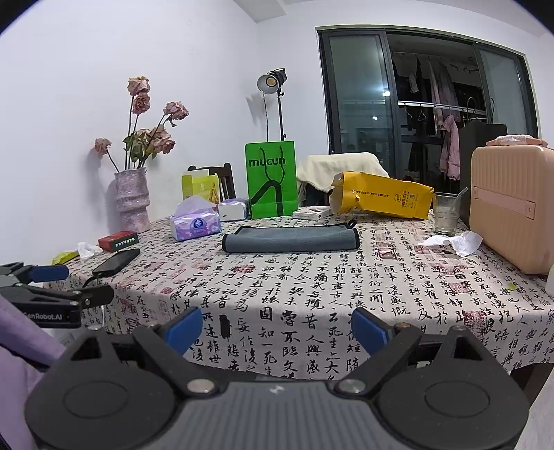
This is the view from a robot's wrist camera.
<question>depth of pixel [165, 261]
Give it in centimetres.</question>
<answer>about 55.0 cm</answer>
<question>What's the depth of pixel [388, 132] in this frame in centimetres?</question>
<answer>about 209.8 cm</answer>
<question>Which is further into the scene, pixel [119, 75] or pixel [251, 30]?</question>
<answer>pixel [251, 30]</answer>
